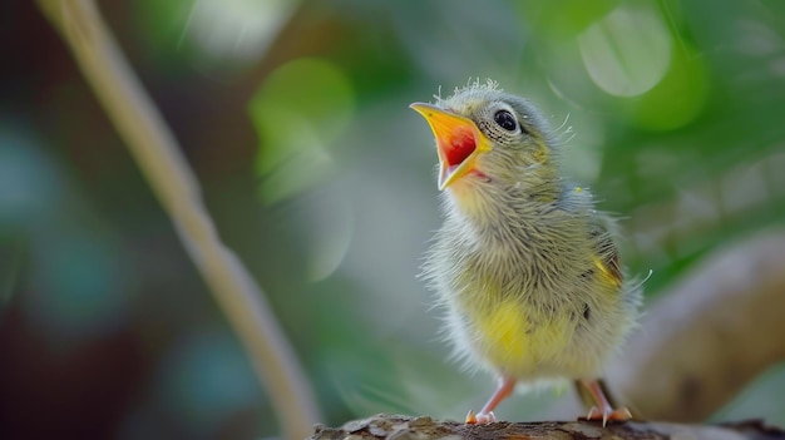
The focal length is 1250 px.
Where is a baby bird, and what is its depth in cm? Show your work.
Position in the image: (522, 252)
Endpoints: (467, 87), (590, 418)
Size in pixels = sqrt((590 - 467)^2 + (418 - 87)^2) = 353 px
True size: about 7.0 cm
Depth = focal length * true size / size in pixels = 1250 * 7.0 / 353 = 24.8 cm
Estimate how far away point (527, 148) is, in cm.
24.6
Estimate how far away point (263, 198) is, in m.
0.37
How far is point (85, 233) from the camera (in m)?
0.36
